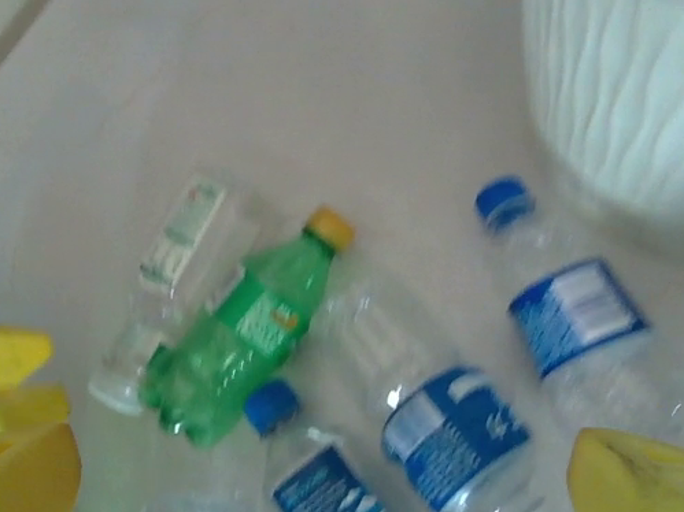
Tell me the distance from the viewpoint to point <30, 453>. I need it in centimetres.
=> 7.8 centimetres
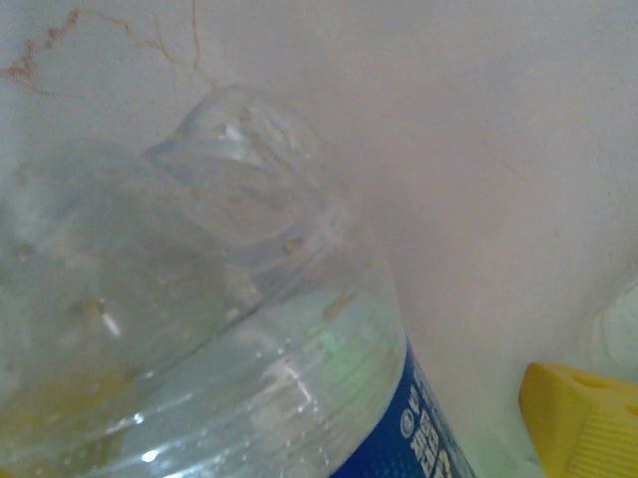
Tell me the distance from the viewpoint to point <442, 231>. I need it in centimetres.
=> 11.7 centimetres
